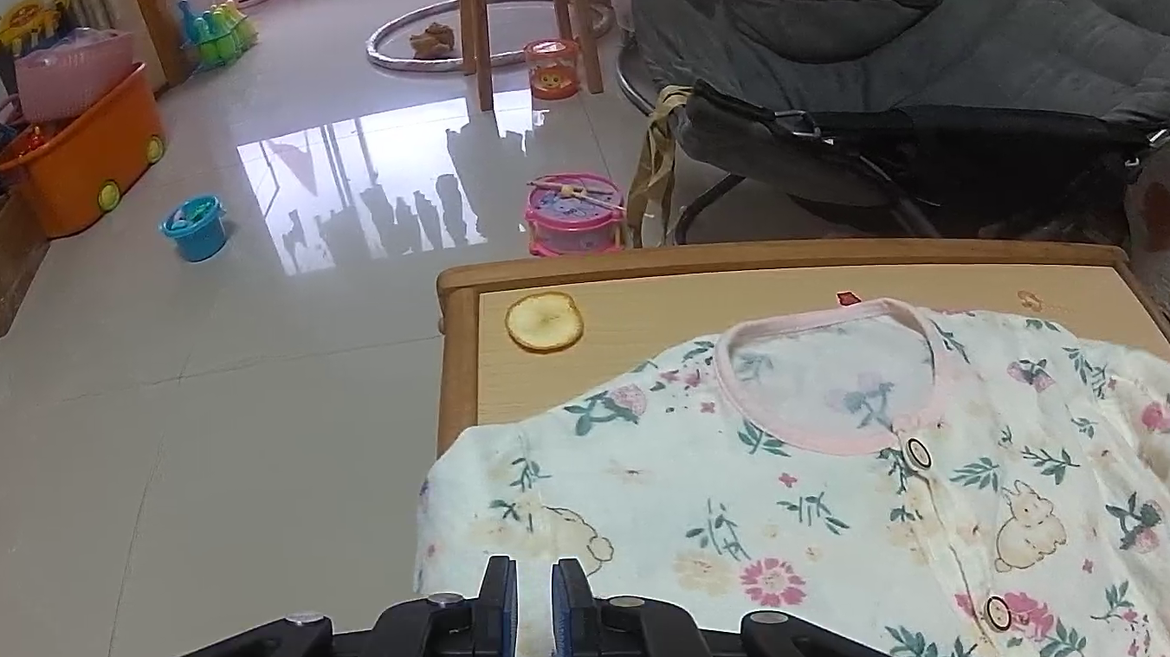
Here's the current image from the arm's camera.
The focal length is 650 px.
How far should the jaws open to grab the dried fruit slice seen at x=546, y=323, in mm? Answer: around 39 mm
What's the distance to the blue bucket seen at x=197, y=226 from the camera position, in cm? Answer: around 118.1 cm
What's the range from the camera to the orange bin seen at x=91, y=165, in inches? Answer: around 54.4 in
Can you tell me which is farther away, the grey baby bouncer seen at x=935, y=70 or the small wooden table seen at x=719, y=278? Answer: the grey baby bouncer
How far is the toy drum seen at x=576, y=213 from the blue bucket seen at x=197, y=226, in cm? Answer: around 79.1 cm
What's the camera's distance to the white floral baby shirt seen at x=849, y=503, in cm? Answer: around 23.9 cm
